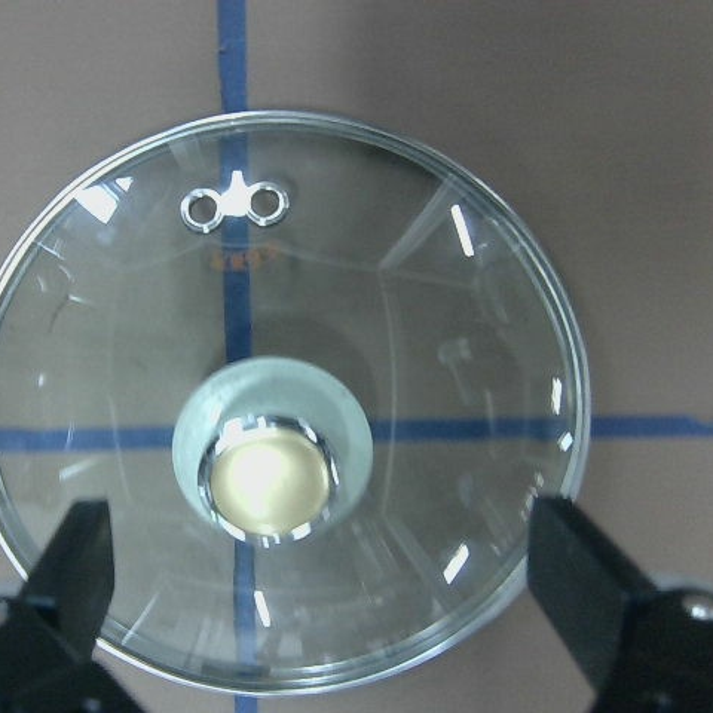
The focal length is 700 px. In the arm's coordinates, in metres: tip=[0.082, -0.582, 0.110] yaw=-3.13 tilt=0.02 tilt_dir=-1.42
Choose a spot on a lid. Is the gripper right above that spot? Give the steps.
Lid: at (318, 496)
Going straight down, the gripper lands at: (311, 449)
Offset right in the picture ≈ 0.002 m
Offset up in the picture ≈ -0.015 m
Picture right, in the arm's axes = (cos(yaw), sin(yaw)) = (cos(-3.13), sin(-3.13)) = (-1.000, -0.012)
Picture up, in the arm's axes = (-sin(yaw), cos(yaw)) = (0.012, -1.000)
Move = offset right × picture right + offset up × picture up = 0.002 × (-1.000, -0.012) + (-0.015) × (0.012, -1.000) = (-0.002, 0.015) m
Target = tip + move = (0.082, -0.582) + (-0.002, 0.015) = (0.080, -0.567) m
Length of the move = √((-0.002)² + 0.015²) = 0.015 m
Lined up (within 0.02 m)? 0.015 < 0.02, so yes
